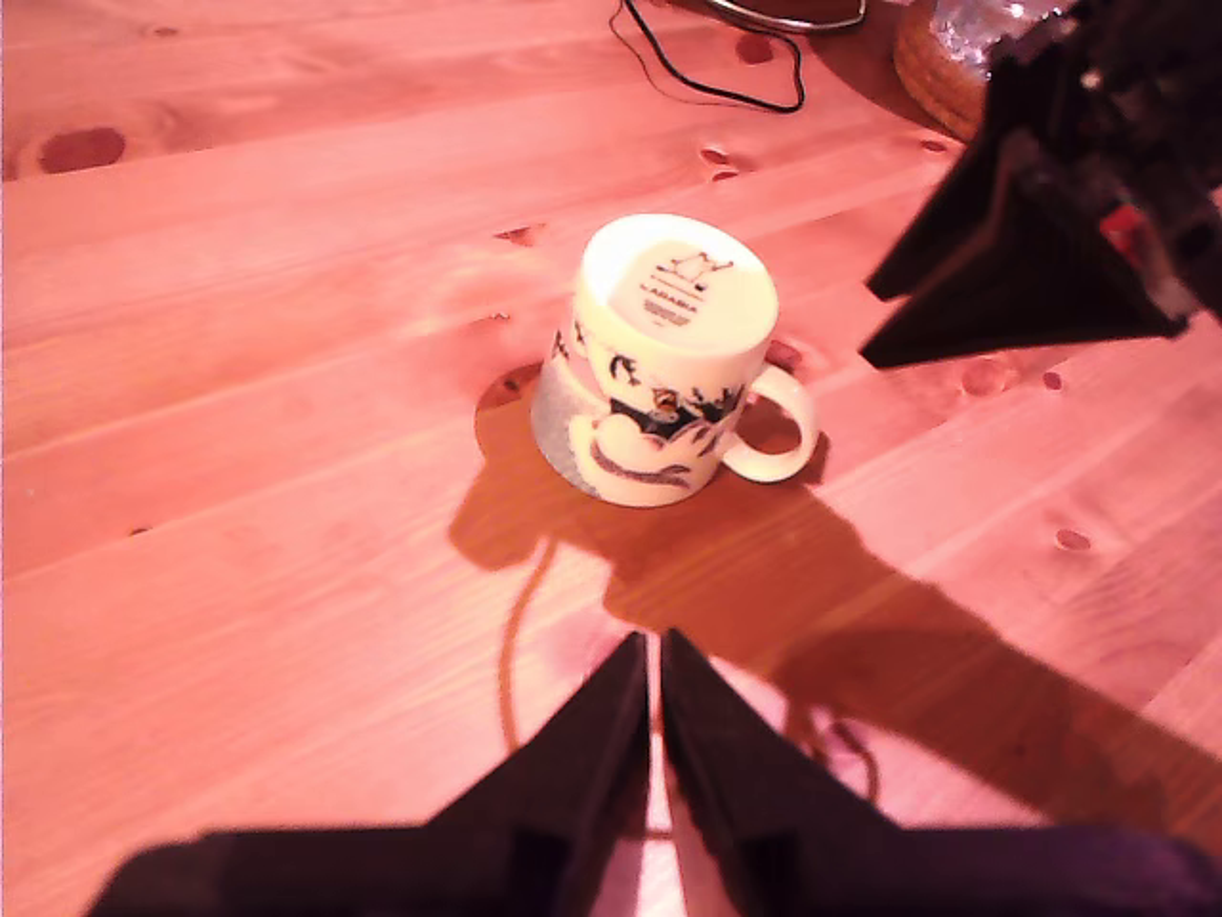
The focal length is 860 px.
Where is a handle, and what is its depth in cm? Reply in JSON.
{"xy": [774, 383], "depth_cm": 31.4}
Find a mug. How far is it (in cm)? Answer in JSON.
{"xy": [655, 358], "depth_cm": 28.5}
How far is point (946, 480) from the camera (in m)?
0.390
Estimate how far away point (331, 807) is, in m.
0.251
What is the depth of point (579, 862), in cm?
7.7
